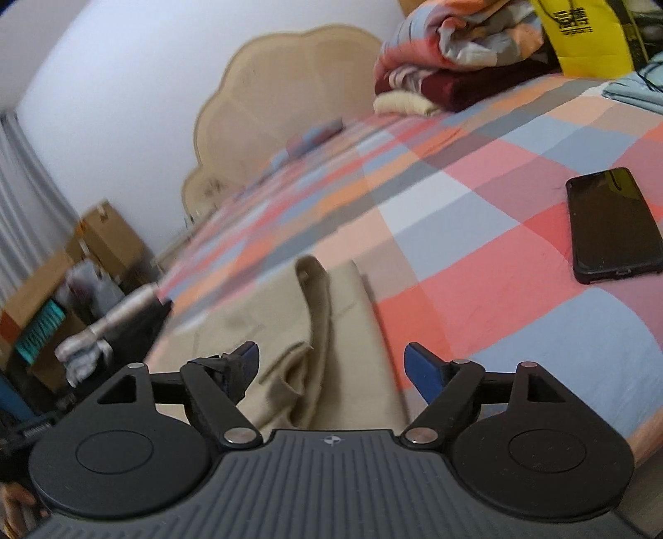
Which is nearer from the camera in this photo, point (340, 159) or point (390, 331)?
point (390, 331)

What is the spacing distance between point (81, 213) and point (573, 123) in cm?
283.0

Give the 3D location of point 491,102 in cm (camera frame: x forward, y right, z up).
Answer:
(53.1, 33.9, 35.3)

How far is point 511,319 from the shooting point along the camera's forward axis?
0.161m

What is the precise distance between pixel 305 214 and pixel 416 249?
0.352 meters

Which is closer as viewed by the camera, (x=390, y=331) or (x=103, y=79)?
(x=390, y=331)

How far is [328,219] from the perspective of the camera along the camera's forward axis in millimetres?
501

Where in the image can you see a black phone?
(613,224)

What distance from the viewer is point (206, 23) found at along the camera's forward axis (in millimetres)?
1312

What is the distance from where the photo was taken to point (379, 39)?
4.838ft

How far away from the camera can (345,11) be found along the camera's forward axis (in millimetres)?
1364

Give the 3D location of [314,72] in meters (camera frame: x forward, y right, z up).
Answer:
(1.563, -0.121, 1.152)

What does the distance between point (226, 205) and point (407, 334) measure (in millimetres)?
1700

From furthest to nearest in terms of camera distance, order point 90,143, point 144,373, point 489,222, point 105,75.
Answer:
point 90,143, point 105,75, point 489,222, point 144,373

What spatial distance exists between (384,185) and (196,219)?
1.763 metres

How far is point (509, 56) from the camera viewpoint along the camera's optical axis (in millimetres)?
485

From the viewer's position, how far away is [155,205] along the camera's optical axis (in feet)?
6.195

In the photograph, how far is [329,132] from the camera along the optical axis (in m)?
1.410
